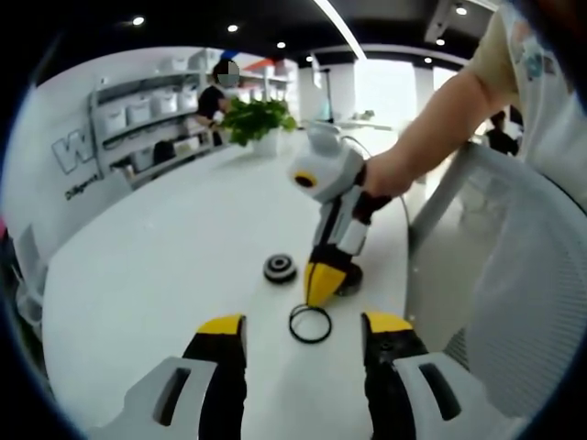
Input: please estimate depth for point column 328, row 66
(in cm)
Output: 404.1 centimeters
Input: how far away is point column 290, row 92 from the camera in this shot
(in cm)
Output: 392.3 centimeters
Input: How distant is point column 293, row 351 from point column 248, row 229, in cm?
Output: 24.0 centimeters
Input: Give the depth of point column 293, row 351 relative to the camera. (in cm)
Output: 16.3 centimeters
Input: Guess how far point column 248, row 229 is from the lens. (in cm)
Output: 35.3 centimeters
